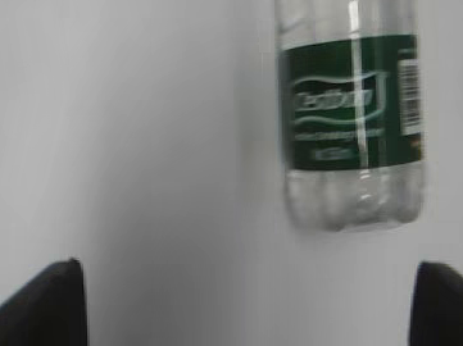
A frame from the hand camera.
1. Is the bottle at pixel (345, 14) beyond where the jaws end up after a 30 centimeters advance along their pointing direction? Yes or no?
No.
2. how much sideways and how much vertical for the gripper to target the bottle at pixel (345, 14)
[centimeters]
Right by 4.2 centimeters; up by 2.9 centimeters.
